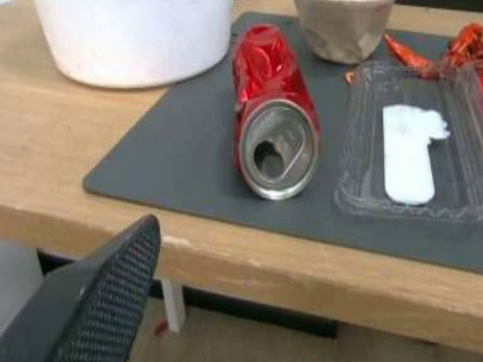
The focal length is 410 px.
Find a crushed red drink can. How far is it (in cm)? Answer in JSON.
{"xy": [277, 137], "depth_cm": 27.2}
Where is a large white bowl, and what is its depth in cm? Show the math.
Location: (133, 3)
Opposite edges: (38, 13), (232, 1)
Size in pixels = √((232 - 38)² + (13 - 1)²) = 194 px
True size ≈ 18.6 cm
Distance from the camera = focal length · true size / size in pixels = 410 · 18.6 / 194 = 39.3 cm
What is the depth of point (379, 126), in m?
0.359
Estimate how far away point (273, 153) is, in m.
0.285
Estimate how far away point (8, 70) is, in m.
0.439
